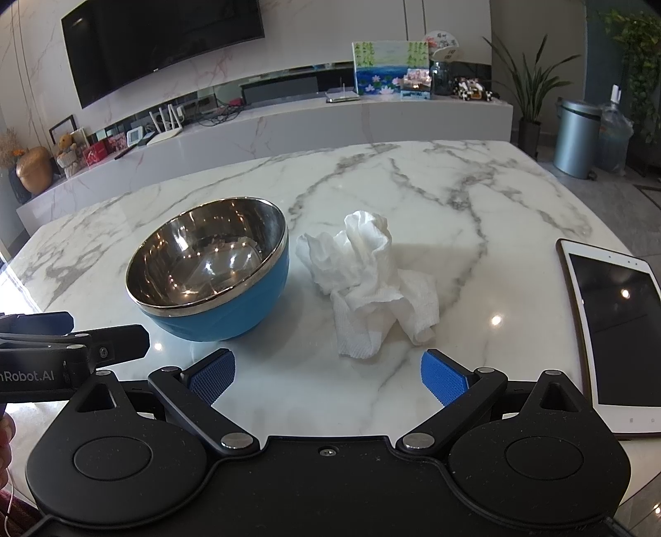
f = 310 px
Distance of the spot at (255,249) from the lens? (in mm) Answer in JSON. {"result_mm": 243}
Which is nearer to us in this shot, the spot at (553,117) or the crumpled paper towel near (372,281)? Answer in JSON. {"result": "crumpled paper towel near (372,281)"}
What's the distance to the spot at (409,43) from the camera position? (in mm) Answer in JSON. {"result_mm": 1183}
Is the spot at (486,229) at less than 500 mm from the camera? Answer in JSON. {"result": true}
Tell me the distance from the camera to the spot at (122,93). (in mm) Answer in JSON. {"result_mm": 1278}
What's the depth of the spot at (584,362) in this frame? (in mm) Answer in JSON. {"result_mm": 162}
